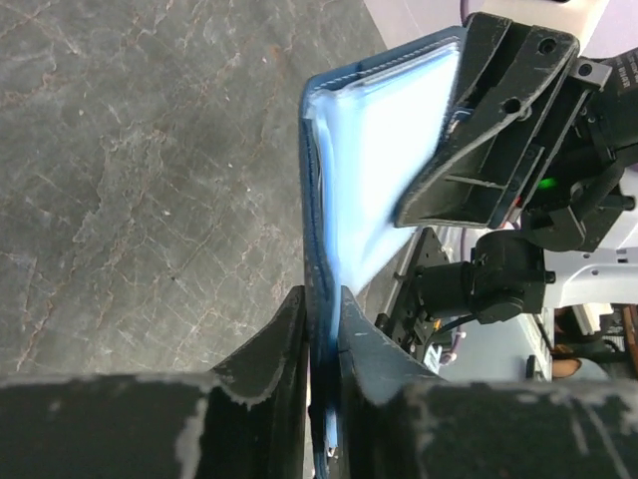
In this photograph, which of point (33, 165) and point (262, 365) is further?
point (33, 165)

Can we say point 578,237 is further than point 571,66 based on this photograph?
Yes

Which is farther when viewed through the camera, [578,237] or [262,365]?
[578,237]

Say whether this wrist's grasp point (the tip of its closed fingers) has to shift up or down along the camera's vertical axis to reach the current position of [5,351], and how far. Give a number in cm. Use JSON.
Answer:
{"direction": "down", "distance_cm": 3.3}

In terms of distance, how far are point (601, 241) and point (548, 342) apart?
740 millimetres

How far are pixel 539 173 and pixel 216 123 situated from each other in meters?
0.23

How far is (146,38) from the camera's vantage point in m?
0.30

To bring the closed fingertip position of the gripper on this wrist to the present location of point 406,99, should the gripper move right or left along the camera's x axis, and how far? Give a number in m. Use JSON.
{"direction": "right", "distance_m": 0.029}

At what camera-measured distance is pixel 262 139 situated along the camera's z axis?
1.206ft

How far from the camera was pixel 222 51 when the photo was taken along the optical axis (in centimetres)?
35.2

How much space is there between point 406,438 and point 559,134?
0.24 metres

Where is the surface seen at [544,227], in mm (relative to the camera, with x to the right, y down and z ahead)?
(172, -9, 323)

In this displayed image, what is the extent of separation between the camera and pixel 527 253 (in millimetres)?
424

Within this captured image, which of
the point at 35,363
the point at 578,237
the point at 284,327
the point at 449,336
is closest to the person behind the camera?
the point at 284,327

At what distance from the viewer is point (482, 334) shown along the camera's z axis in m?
0.67

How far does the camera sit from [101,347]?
0.23m

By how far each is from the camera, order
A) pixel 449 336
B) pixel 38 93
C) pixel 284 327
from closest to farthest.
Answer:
pixel 284 327, pixel 38 93, pixel 449 336

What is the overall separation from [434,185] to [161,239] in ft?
0.57

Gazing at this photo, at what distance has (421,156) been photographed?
0.591 ft

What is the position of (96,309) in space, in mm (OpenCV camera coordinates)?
(-121, 38, 235)

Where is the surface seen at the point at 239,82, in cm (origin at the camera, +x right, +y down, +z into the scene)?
(-6.6, -13.1, 36.0)

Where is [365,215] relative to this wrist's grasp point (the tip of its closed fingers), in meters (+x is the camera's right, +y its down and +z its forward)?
(0.017, -0.028, 0.015)

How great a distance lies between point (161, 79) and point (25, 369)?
0.20 meters

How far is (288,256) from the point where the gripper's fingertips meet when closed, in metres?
0.21

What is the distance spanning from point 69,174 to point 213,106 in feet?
0.42

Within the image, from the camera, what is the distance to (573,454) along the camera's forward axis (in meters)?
0.03

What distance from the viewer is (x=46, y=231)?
0.22 m
